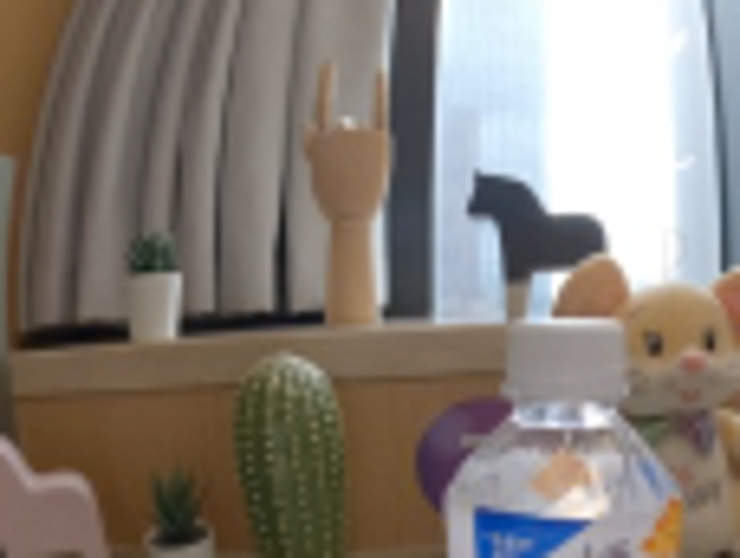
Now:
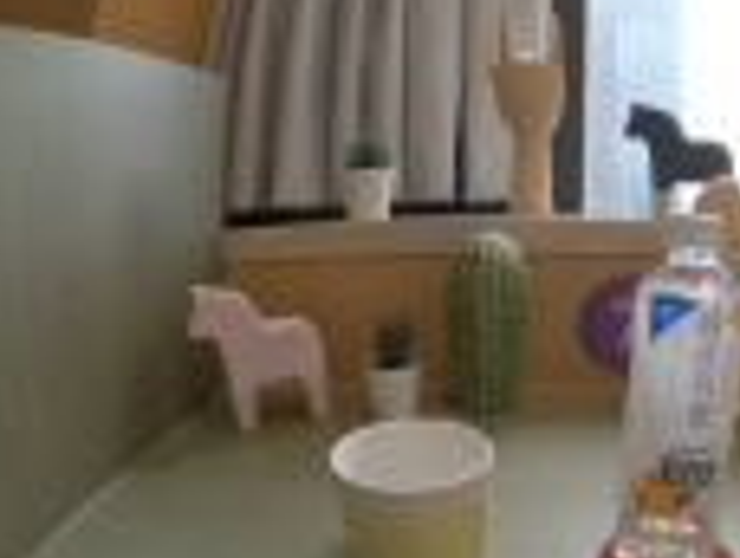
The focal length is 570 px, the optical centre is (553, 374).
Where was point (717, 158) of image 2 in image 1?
[585, 234]
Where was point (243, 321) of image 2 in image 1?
[9, 479]
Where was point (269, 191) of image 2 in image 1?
[74, 302]
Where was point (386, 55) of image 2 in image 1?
[202, 135]
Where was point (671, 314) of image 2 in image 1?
[522, 550]
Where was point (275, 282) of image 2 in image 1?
[62, 419]
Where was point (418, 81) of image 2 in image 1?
[237, 166]
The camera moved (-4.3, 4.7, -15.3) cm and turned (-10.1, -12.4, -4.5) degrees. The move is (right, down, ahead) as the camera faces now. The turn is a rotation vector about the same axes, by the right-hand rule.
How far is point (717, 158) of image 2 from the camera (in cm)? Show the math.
Match in image 1: (585, 234)
Lens distortion: too large to triangulate
Estimated depth ~ 65.8 cm
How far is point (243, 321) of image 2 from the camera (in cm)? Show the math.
Match in image 1: (9, 479)
Lens distortion: too large to triangulate
Estimated depth ~ 50.3 cm
